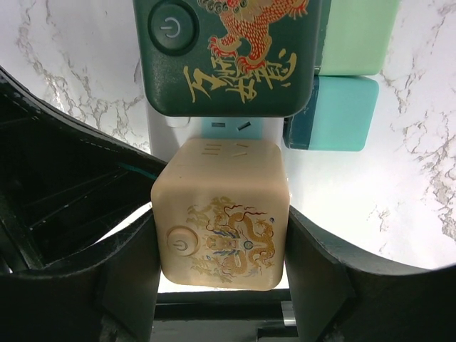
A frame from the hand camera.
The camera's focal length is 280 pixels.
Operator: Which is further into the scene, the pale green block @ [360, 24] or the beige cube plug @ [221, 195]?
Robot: The pale green block.
